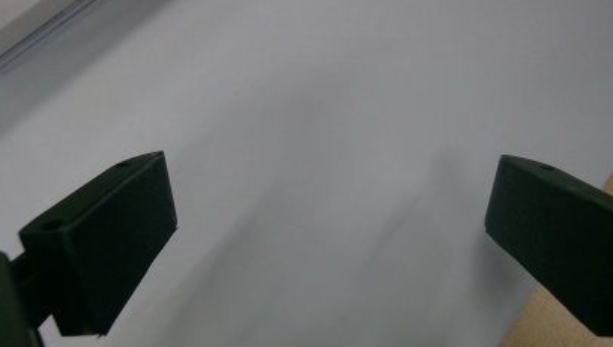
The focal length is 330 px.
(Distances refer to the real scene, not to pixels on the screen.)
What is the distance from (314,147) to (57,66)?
145 millimetres

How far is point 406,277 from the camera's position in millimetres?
109

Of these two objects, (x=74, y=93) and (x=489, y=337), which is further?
(x=74, y=93)

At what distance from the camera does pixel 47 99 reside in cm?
16.0

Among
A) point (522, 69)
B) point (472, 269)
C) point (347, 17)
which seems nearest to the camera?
point (472, 269)

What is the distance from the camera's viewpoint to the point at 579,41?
0.452 feet

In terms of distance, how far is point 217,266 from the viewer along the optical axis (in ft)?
0.386

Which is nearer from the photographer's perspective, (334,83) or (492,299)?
(492,299)

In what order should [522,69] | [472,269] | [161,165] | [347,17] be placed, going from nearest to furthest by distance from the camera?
[161,165]
[472,269]
[522,69]
[347,17]

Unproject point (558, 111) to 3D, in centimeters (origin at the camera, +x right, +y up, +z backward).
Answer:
(9.9, 2.4, -12.6)

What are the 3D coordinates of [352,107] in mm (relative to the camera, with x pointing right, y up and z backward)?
(19, 28, -138)

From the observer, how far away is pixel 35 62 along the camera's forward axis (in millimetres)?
172

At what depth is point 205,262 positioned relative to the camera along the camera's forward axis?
119mm

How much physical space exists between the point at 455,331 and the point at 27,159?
18.7cm

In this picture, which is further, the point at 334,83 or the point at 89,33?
the point at 89,33

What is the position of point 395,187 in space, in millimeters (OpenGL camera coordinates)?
(34, -5, -122)

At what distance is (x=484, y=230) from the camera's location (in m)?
0.112

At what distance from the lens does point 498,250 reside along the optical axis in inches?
4.30

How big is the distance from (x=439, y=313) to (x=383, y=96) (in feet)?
0.280

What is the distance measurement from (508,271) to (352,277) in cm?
5.1

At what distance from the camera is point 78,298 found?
6.1cm

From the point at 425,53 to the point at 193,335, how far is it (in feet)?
0.479

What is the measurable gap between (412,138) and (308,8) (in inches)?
3.46
